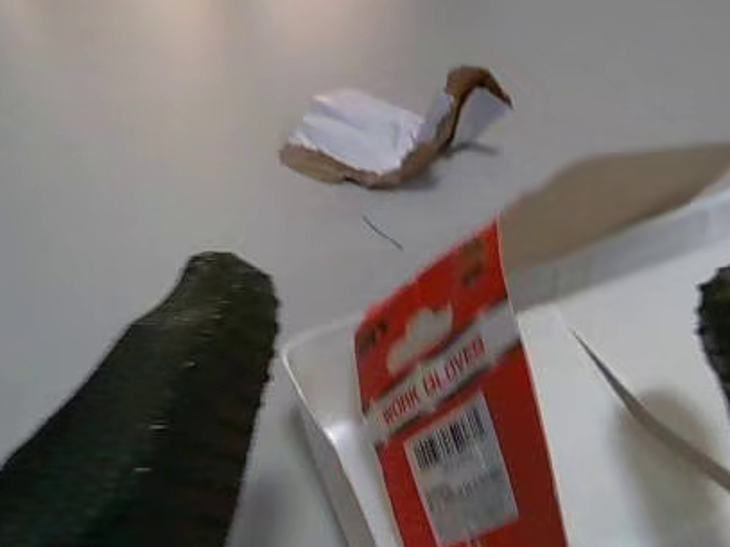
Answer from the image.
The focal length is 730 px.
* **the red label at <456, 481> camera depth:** 13.2 centimetres
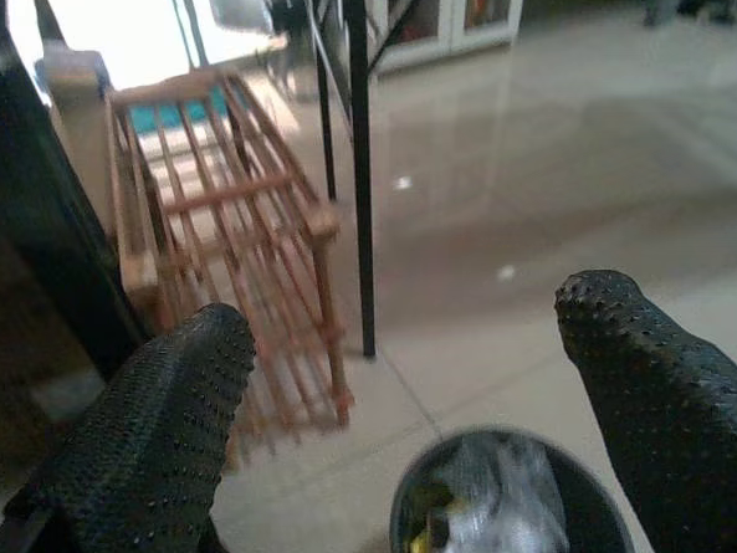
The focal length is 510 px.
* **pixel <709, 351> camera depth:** 7.0 centimetres
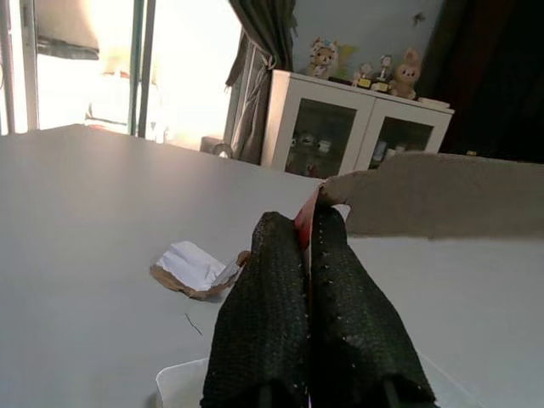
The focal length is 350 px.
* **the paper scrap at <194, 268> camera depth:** 29.3 centimetres
